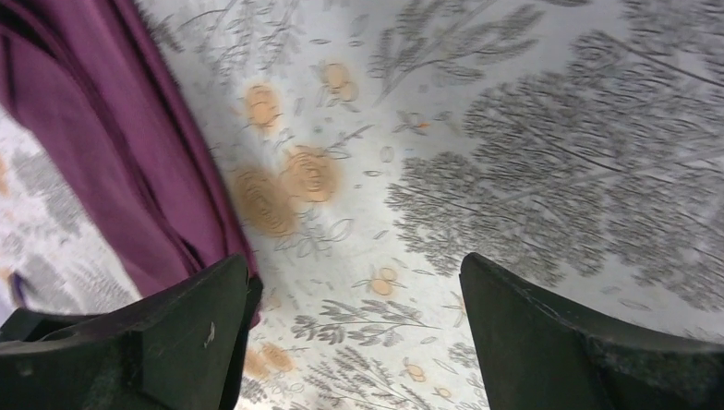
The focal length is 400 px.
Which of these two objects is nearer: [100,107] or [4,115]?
[100,107]

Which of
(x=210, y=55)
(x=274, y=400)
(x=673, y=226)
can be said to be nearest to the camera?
(x=673, y=226)

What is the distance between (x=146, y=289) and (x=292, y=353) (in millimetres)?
138

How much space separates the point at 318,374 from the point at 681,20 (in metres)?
0.27

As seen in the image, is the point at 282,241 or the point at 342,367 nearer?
the point at 282,241

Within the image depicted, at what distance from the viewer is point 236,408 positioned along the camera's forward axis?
0.39 meters

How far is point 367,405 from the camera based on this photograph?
272mm

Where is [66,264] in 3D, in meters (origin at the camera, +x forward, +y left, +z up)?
(0.423, 0.322, -0.065)

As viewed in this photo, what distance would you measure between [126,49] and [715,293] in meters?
0.27

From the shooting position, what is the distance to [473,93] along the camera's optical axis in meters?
0.14

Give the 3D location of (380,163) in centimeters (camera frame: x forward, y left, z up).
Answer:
(17.1, -0.8, 1.7)

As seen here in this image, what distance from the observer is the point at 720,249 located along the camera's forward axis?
0.13 m

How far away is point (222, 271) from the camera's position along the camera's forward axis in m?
0.12

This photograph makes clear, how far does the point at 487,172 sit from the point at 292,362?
0.21 meters

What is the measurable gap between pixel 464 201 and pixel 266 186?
0.10 m

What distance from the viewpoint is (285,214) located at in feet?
0.70

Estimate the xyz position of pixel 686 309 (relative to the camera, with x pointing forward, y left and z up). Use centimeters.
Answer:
(14.0, -11.4, -3.7)

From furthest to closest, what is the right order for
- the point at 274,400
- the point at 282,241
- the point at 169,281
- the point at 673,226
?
the point at 274,400, the point at 169,281, the point at 282,241, the point at 673,226

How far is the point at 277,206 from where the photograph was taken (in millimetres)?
214

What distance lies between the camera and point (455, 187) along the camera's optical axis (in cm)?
15.9

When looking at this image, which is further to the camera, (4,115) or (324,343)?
(4,115)

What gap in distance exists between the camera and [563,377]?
0.08m

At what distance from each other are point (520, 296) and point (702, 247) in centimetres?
7.7
